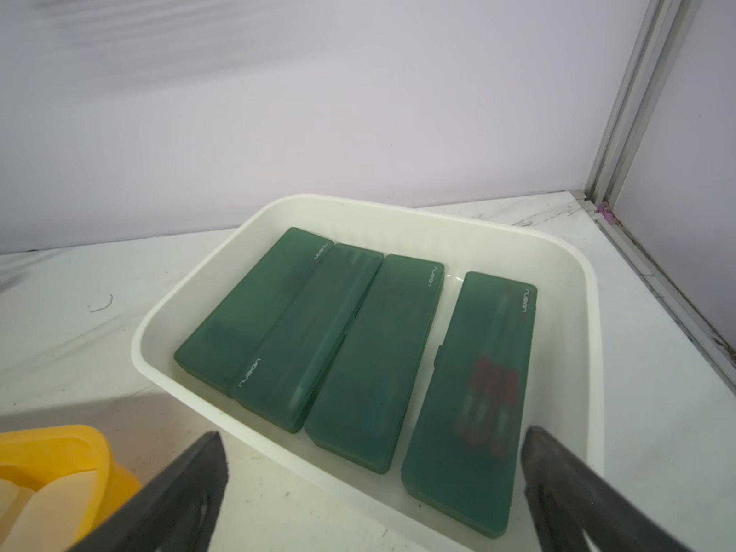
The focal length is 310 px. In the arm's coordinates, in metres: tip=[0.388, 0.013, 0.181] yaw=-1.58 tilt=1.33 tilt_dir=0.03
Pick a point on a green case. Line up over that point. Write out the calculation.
Green case: pixel (357, 415)
Spot straight below the gripper: (393, 531)
Offset right in the image ~ -0.027 m
Offset up in the image ~ 0.076 m
Image right, in the arm's axes = (cos(yaw), sin(yaw)) = (cos(-1.58), sin(-1.58)) = (-0.009, -1.000)
Image up, in the arm's axes = (-sin(yaw), cos(yaw)) = (1.000, -0.009)
Move = offset right * image right + offset up * image up = -0.027 * (-0.009, -1.000) + 0.076 * (1.000, -0.009) = (0.076, 0.026) m
Target = tip + move = (0.388, 0.013) + (0.076, 0.026) = (0.464, 0.039) m
Distance to move = sqrt(0.076**2 + 0.026**2) = 0.080 m
Lined up already (within 0.02 m)? 0.080 >= 0.02, so no
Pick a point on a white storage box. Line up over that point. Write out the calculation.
White storage box: pixel (516, 254)
Spot straight below the gripper: (393, 531)
Offset right in the image ~ 0.132 m
Offset up in the image ~ 0.204 m
Image right, in the arm's axes = (cos(yaw), sin(yaw)) = (cos(-1.58), sin(-1.58)) = (-0.009, -1.000)
Image up, in the arm's axes = (-sin(yaw), cos(yaw)) = (1.000, -0.009)
Move = offset right * image right + offset up * image up = 0.132 * (-0.009, -1.000) + 0.204 * (1.000, -0.009) = (0.203, -0.134) m
Target = tip + move = (0.388, 0.013) + (0.203, -0.134) = (0.591, -0.121) m
Distance to move = sqrt(0.203**2 + (-0.134)**2) = 0.243 m
Lined up already (within 0.02 m)? 0.243 >= 0.02, so no
